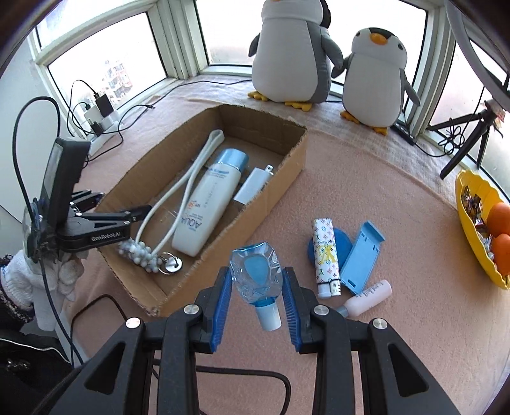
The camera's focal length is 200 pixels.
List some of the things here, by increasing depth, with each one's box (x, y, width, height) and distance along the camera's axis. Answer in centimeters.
- white lotion bottle: [337, 280, 55, 38], 15.9 cm
- white beaded strap: [119, 130, 105, 143], 17.3 cm
- blue round disc: [307, 228, 46, 41], 19.4 cm
- white usb charger: [233, 165, 40, 40], 20.8 cm
- white lotion bottle: [172, 148, 77, 109], 21.2 cm
- cardboard box: [96, 105, 211, 211], 27.2 cm

